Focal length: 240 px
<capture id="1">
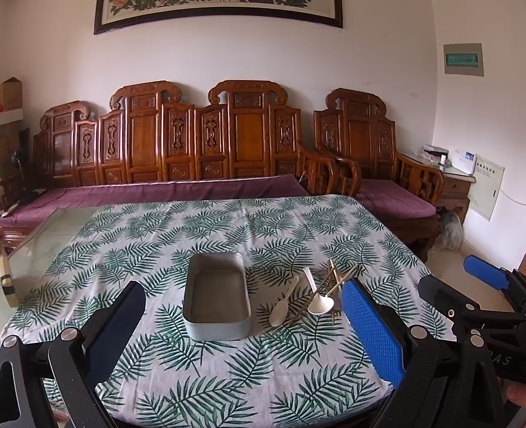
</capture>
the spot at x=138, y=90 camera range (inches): 52.4
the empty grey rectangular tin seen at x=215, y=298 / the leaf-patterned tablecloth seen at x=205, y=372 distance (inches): 7.1
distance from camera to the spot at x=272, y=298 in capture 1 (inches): 20.0
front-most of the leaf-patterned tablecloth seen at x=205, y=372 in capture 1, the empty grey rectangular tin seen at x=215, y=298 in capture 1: leaf-patterned tablecloth
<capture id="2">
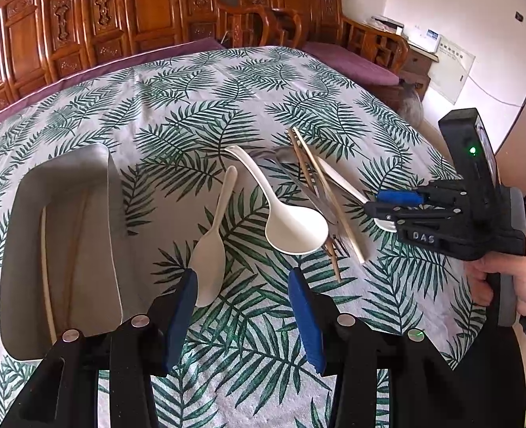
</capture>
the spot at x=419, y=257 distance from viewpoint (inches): 9.3
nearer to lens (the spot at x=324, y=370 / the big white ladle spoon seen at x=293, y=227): spot at x=324, y=370
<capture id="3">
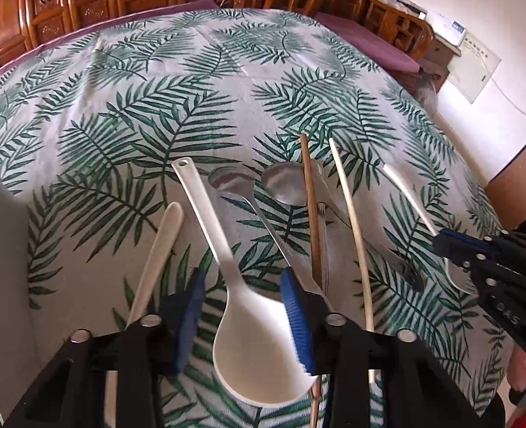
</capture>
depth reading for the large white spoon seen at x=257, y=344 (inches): 4.5
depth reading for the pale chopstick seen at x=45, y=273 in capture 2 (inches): 6.5
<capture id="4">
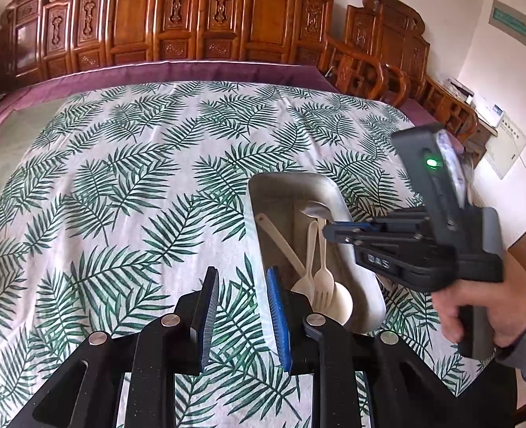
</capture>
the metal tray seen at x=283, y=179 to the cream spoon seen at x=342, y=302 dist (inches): 6.7
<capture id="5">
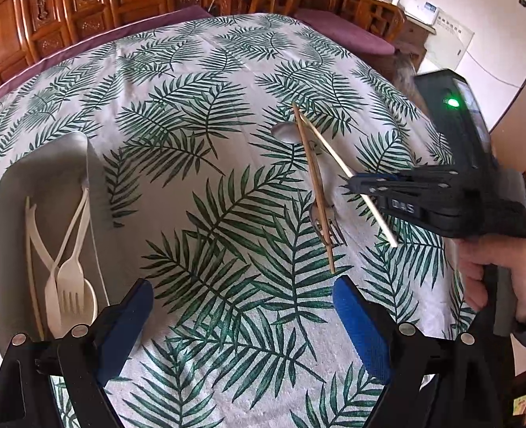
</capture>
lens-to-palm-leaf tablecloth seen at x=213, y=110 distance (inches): 11.3
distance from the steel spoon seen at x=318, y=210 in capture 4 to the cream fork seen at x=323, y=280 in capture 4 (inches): 4.5
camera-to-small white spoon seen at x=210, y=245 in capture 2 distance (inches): 7.9
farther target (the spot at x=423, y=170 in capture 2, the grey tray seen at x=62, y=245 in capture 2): spot at x=423, y=170 in capture 2
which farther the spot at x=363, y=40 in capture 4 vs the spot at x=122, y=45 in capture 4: spot at x=363, y=40 in capture 4
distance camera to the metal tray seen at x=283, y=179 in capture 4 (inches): 12.5
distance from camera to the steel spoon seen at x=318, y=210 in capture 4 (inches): 13.3
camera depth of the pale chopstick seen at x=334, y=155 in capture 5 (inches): 10.3
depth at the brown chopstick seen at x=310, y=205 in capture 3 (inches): 6.2
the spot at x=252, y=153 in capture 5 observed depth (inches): 10.1
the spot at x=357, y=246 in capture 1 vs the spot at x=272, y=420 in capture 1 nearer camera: spot at x=272, y=420 in capture 1
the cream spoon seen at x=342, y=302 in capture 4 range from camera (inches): 9.6
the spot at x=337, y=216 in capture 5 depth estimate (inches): 9.2
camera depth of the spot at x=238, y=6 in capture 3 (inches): 25.4
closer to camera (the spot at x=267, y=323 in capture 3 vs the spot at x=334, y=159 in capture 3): spot at x=267, y=323 in capture 3
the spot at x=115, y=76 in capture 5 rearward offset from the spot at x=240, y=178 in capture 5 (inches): 3.0
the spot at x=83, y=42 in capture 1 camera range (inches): 42.9
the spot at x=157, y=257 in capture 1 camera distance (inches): 23.9
